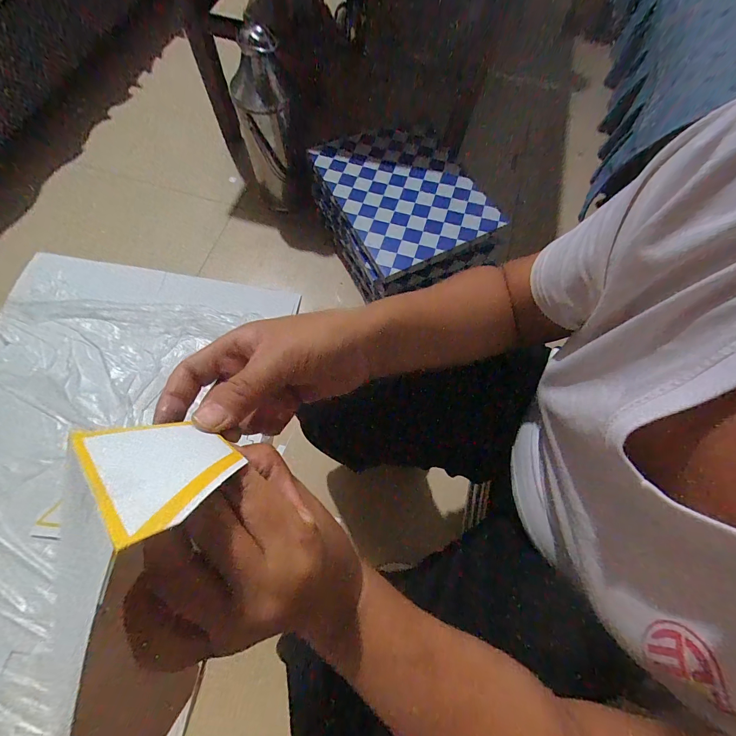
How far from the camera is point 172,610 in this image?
0.455ft

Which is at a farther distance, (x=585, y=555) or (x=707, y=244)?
(x=585, y=555)

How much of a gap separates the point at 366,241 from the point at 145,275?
60.0 cm

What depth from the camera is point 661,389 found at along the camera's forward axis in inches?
7.38

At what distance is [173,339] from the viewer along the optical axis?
2.761 ft

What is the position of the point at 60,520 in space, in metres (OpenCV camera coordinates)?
(-0.607, 0.301, 0.687)

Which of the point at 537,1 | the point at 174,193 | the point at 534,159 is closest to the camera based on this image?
the point at 537,1

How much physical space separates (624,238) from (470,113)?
678mm

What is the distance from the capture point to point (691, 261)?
0.182m

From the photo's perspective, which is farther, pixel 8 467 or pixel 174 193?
pixel 174 193

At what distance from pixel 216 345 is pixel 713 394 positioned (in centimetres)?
27.2

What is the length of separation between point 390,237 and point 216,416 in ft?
2.085

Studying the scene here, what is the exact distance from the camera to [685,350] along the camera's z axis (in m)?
0.185

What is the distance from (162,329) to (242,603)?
855 millimetres

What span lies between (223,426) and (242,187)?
41.66 inches

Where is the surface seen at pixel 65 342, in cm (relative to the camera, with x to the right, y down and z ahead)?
(-71.7, -6.1, 82.5)

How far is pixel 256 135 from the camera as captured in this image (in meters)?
0.843

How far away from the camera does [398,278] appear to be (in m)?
0.720

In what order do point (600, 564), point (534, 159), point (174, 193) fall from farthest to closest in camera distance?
point (174, 193) → point (534, 159) → point (600, 564)

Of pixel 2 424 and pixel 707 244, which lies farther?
pixel 2 424

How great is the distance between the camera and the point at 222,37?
83.1 centimetres

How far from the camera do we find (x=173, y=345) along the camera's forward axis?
83.6 centimetres

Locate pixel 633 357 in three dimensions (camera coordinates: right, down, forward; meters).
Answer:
(0.168, -0.007, 0.220)
